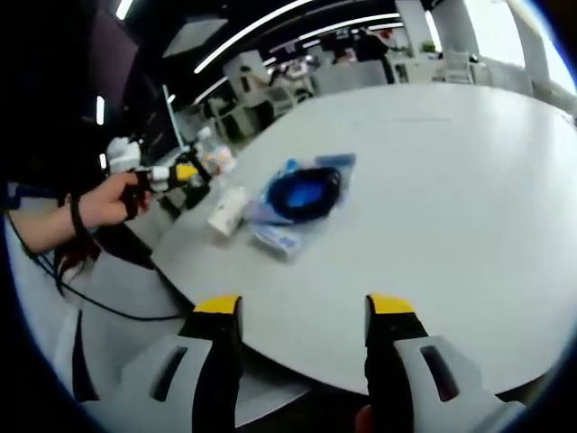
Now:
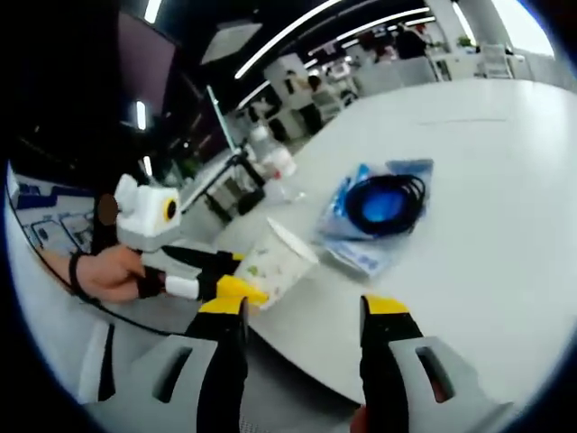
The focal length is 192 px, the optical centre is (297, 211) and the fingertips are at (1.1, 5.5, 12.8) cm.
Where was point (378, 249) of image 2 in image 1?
[296, 232]
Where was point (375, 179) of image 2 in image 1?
[300, 172]
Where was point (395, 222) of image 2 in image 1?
[313, 209]
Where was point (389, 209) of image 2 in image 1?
[308, 198]
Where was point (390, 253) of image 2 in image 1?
[307, 236]
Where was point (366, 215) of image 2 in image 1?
[289, 203]
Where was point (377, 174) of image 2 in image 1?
[302, 168]
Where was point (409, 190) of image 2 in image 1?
[329, 182]
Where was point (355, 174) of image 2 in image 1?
[285, 168]
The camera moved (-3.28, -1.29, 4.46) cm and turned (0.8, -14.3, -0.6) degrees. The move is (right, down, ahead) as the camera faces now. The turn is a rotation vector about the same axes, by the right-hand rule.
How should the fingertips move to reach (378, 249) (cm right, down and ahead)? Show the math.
Same point in image 1: (296, 232)
Lens distortion: too large to triangulate
Estimated depth: about 21.5 cm
Right of the camera: about 9.7 cm
Down from the camera: about 4.6 cm
From the fingertips = (right, down, depth) - fingertips = (9.7, 4.6, 21.5) - (1.1, 5.5, 12.8) = (8.6, -0.9, 8.7) cm
Between the fingers? no
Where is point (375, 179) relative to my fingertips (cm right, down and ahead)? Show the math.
Same point in image 1: (300, 172)
Lens distortion: too large to triangulate
Estimated depth: about 27.4 cm
Right of the camera: about 11.9 cm
Down from the camera: about -4.8 cm
From the fingertips = (right, down, depth) - fingertips = (11.9, -4.8, 27.4) - (1.1, 5.5, 12.8) = (10.8, -10.3, 14.6) cm
Between the fingers? no
